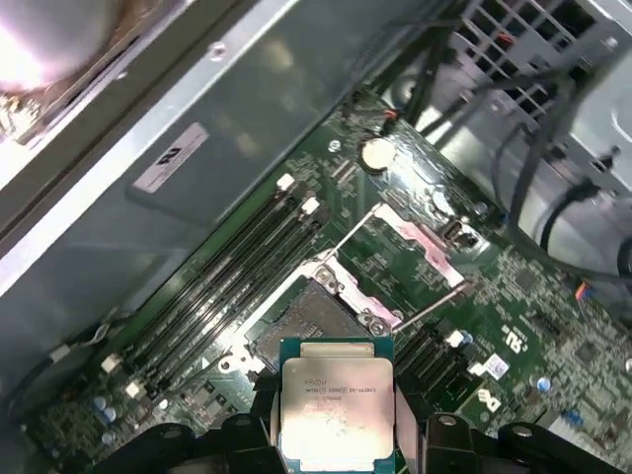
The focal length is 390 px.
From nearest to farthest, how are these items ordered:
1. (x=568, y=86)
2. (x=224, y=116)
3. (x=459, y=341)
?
(x=224, y=116), (x=568, y=86), (x=459, y=341)

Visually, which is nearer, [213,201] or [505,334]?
[213,201]

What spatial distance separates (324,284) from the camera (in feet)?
0.795

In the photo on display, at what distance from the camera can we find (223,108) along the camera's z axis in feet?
0.456

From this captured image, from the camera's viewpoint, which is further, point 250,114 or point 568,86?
point 568,86

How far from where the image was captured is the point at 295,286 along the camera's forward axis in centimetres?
24.5

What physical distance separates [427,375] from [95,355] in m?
0.208

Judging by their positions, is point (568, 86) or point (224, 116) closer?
point (224, 116)

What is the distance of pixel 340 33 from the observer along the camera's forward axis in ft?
0.546

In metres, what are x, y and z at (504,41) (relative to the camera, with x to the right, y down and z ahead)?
(0.111, -0.118, 0.227)

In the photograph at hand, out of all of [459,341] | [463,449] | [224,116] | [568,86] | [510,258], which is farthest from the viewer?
[510,258]

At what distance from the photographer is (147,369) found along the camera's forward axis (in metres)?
0.236

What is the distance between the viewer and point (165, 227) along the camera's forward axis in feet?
0.601

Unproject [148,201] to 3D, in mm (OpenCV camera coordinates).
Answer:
(-64, -15, 149)

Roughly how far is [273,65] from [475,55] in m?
0.177

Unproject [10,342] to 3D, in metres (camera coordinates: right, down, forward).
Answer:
(-0.120, 0.039, 0.151)

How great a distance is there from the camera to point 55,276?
0.139m

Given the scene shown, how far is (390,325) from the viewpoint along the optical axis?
236 mm

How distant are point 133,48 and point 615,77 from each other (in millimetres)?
286

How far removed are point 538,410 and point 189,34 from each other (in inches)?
10.81

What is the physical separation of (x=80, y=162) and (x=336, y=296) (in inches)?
6.72

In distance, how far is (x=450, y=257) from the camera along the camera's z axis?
248 millimetres

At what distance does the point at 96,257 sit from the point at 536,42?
0.802ft
